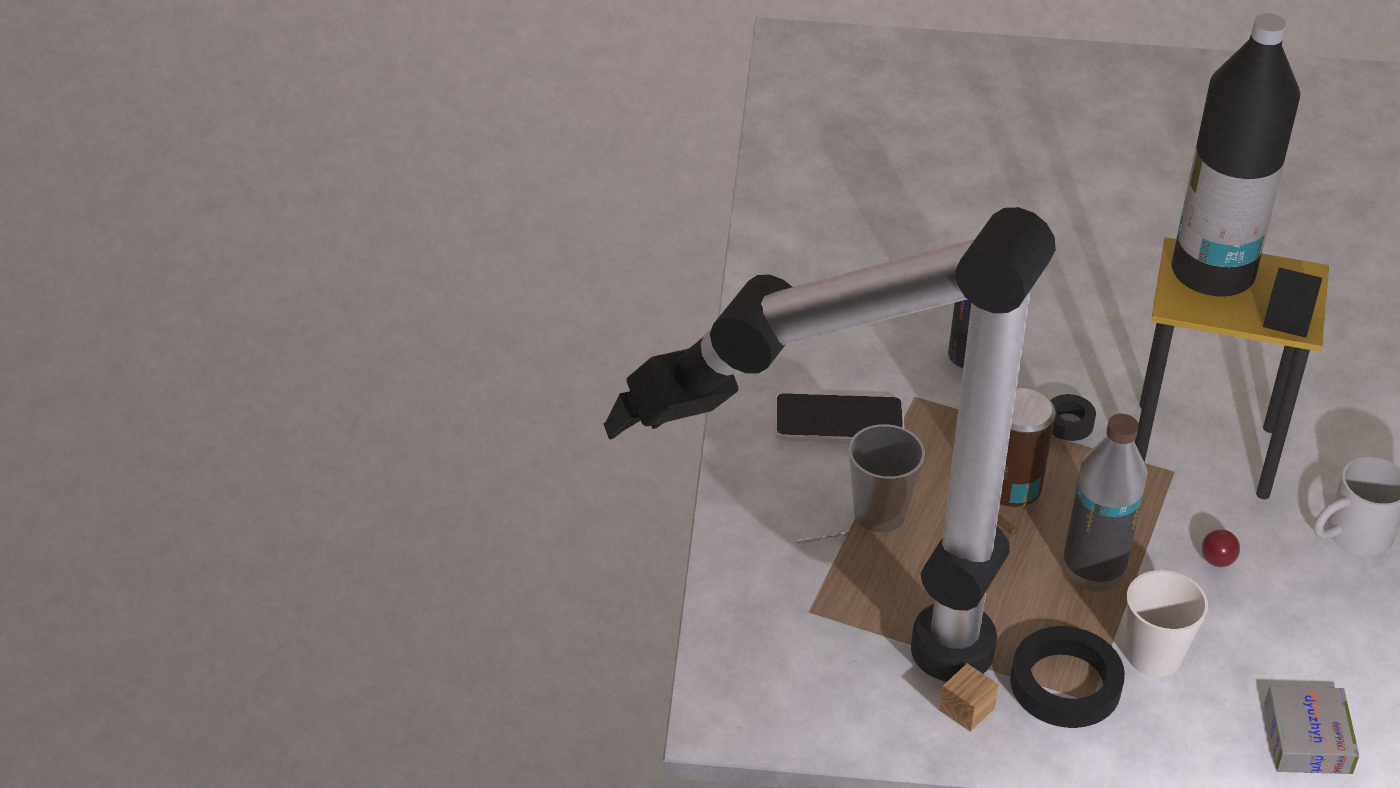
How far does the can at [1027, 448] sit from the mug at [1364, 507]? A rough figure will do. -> 0.4 m
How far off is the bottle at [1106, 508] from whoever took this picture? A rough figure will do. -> 2.4 m
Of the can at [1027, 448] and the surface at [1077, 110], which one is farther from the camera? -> the surface at [1077, 110]
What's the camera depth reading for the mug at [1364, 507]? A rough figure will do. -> 2.5 m
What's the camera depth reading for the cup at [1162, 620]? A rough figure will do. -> 2.4 m
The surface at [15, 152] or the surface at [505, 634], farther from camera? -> the surface at [15, 152]
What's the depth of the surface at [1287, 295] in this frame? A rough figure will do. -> 2.4 m
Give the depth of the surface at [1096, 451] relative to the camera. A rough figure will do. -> 2.4 m
